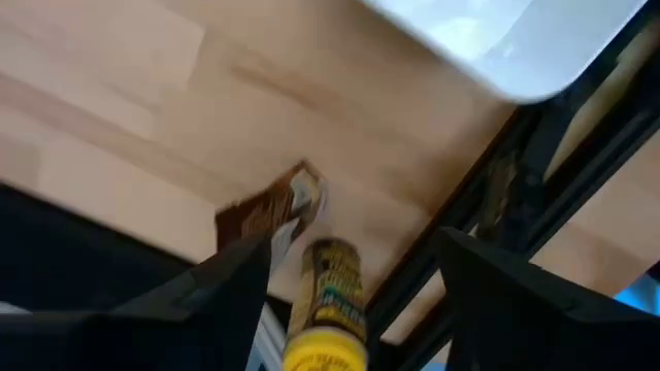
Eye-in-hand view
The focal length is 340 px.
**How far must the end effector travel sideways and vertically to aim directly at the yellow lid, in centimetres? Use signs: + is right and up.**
(-1.2, -9.5)

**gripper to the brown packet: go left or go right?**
left

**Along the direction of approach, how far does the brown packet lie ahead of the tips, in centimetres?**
6.4

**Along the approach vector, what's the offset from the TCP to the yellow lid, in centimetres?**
4.4

